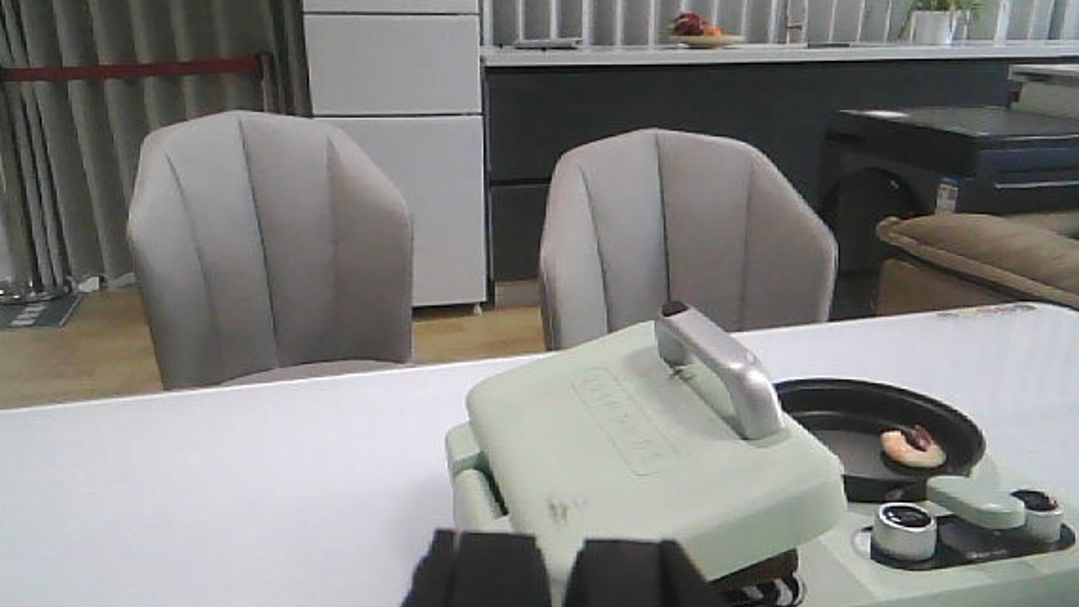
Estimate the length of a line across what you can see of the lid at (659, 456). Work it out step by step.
Actual size ~ 15.9 cm
Endpoints: (506, 512), (781, 412)
Size in the image = sqrt((781 - 506)**2 + (512 - 412)**2) = 293 px
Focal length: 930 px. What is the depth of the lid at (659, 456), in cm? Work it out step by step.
Depth = focal length * actual size / size in the image = 930 * 15.9 / 293 = 50.5 cm
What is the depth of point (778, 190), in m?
1.48
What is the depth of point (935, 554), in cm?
52.7
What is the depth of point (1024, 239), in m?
1.73
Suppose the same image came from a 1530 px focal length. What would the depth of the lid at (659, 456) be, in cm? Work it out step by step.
Depth = focal length * actual size / size in the image = 1530 * 15.9 / 293 = 83.0 cm
